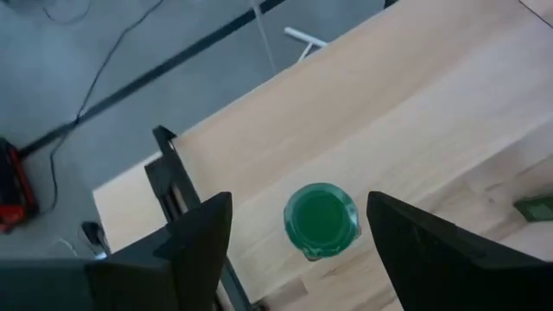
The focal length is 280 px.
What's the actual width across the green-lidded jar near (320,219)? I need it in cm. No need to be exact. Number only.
4

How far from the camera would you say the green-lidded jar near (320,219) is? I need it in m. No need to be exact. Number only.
0.17

